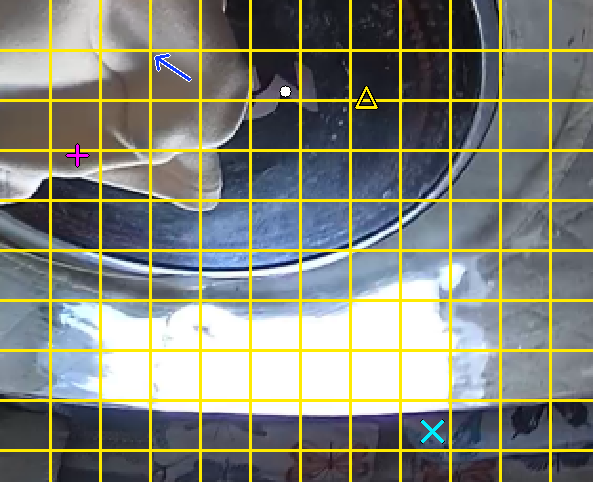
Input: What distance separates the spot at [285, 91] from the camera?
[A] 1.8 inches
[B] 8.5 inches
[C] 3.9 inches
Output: B
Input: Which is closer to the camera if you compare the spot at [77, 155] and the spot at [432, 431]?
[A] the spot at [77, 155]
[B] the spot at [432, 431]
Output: A
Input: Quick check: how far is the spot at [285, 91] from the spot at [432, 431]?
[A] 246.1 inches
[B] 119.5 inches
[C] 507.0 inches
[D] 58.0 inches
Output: D
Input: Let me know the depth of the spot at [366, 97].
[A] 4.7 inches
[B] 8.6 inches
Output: B
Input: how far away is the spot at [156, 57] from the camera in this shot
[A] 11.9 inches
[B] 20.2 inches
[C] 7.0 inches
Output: C
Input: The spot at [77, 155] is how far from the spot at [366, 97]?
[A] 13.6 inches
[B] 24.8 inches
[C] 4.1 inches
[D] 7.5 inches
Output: C
